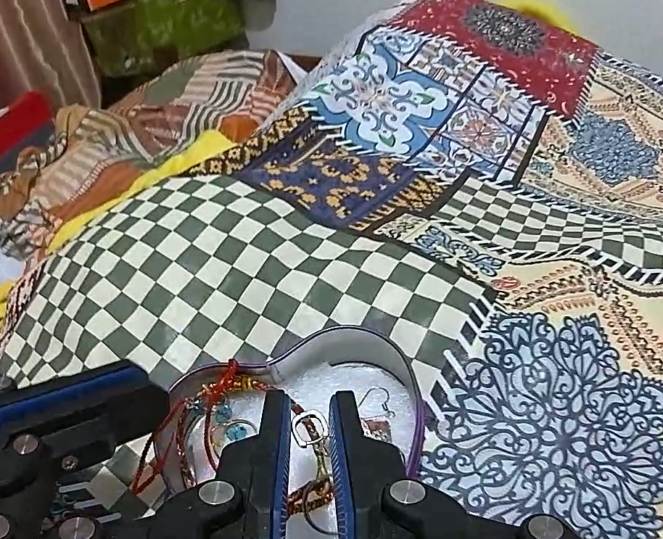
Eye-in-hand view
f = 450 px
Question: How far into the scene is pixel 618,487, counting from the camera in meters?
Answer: 0.137 metres

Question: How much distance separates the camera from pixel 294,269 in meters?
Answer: 0.224 metres

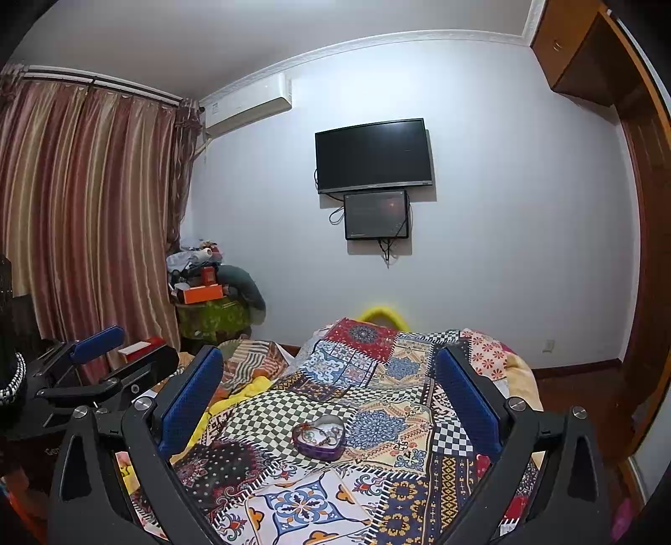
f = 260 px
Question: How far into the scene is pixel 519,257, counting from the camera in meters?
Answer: 1.262 metres

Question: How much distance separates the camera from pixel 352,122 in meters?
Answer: 1.526 metres

